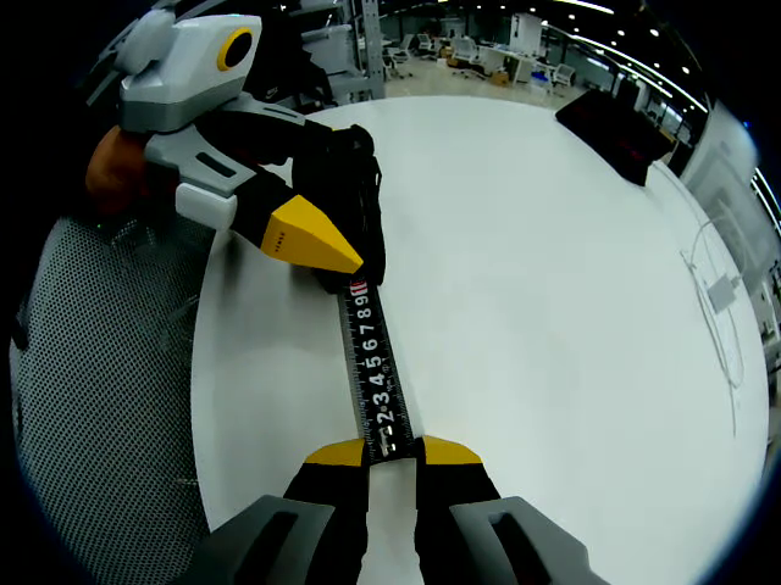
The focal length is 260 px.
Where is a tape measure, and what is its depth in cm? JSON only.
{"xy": [378, 396], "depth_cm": 11.5}
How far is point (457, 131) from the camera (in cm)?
28.7
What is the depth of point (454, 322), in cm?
15.0
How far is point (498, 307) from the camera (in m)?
0.15
